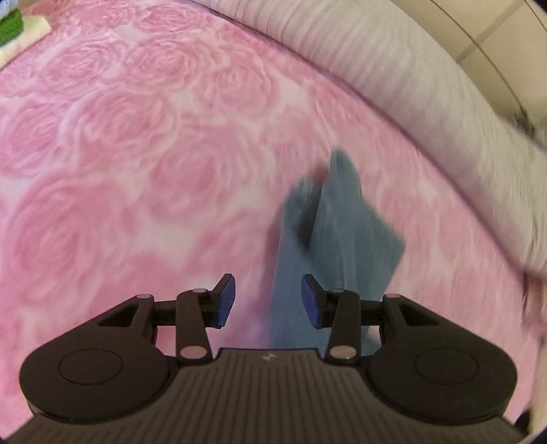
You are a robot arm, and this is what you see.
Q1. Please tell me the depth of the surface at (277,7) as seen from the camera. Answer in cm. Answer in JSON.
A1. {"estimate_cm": 28.8}

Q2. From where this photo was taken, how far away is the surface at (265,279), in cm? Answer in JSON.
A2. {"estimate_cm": 24.3}

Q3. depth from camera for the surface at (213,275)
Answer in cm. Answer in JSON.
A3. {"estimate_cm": 22.4}

